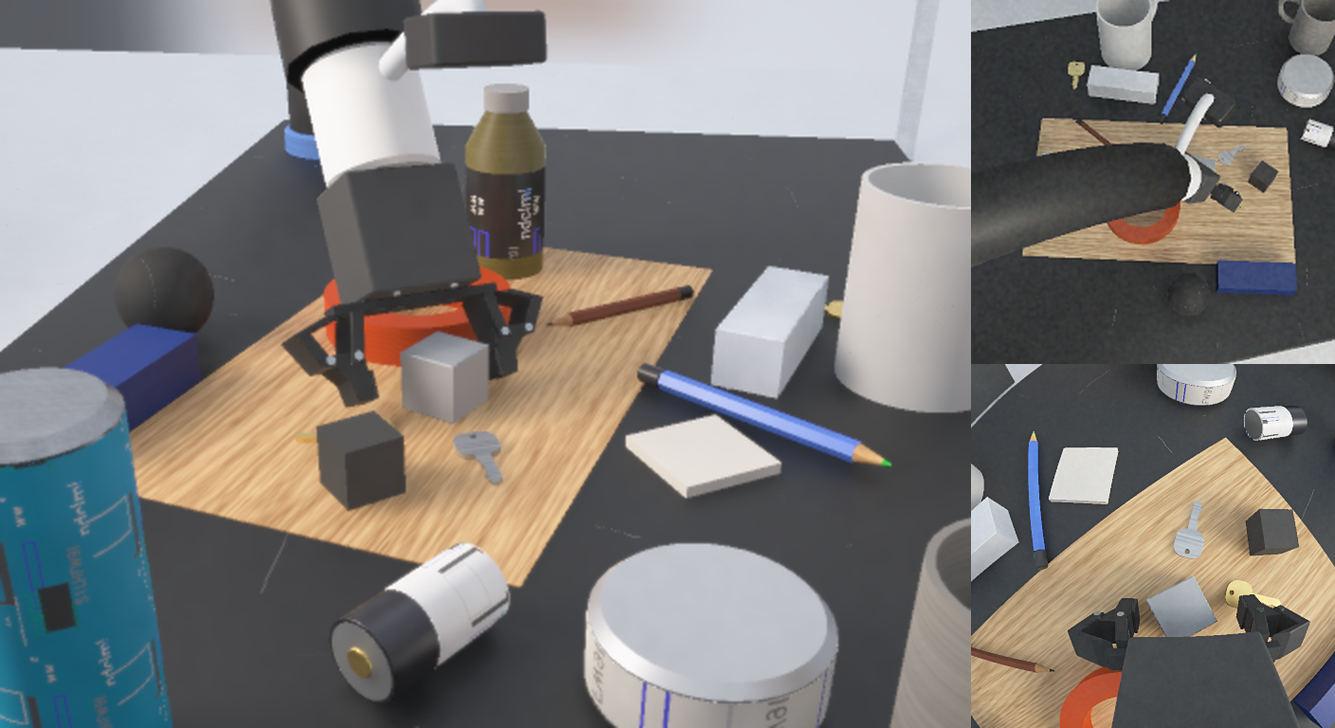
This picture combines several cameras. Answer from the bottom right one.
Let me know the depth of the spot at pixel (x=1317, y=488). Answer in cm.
Roughly 18.6cm.
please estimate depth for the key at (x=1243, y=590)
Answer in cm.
Close to 16.4cm.
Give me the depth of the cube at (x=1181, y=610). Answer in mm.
Looks like 135mm.
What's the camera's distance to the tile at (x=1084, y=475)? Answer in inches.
7.4in from the camera.
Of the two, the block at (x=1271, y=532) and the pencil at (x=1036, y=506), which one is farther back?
The pencil is further.
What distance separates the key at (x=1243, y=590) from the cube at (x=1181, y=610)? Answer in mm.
Estimated: 60mm.
